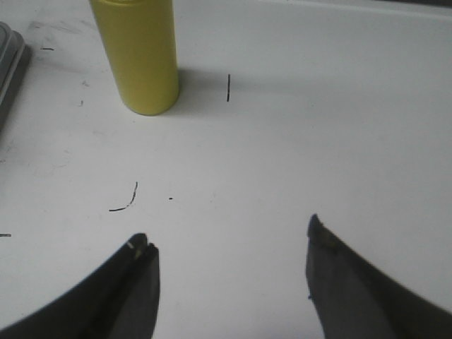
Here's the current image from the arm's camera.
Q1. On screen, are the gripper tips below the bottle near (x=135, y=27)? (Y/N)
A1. Y

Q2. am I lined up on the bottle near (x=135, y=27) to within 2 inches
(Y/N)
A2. N

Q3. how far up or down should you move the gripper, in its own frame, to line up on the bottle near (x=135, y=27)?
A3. 2.9 inches up

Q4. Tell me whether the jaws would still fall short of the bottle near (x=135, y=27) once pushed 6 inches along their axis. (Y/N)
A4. Y

